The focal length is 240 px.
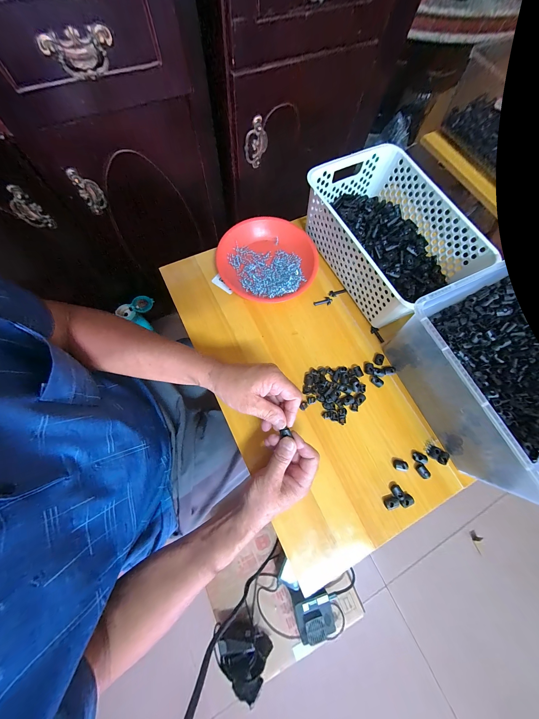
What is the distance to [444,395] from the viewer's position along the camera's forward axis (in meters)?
0.34

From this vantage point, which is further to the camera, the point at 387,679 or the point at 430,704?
the point at 387,679

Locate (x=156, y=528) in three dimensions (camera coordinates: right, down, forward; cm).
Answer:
(-17.9, 26.7, 37.2)

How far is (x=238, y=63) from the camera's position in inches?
14.88

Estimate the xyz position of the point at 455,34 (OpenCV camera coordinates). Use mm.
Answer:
(558, -975, 706)

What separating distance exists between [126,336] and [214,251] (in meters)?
0.26

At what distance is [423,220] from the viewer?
456 millimetres

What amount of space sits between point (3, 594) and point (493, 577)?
5.572 ft

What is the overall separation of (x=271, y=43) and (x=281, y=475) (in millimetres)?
652

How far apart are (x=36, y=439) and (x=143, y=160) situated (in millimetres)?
529

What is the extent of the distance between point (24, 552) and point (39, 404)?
4.47 inches

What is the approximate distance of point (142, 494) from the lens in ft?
1.02

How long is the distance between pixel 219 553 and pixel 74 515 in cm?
16.9

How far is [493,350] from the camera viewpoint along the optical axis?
426 millimetres

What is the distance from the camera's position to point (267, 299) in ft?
1.45

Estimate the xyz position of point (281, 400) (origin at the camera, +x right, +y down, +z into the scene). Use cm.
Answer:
(1.7, 5.8, 33.2)

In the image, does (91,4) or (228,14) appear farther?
(228,14)

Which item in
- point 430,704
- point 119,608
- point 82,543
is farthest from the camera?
point 430,704

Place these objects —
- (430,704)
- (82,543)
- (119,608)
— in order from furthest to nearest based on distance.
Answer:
1. (430,704)
2. (119,608)
3. (82,543)

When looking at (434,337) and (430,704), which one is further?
(430,704)

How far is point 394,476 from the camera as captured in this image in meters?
0.38

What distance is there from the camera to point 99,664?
0.25 meters

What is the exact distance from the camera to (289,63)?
1.330ft
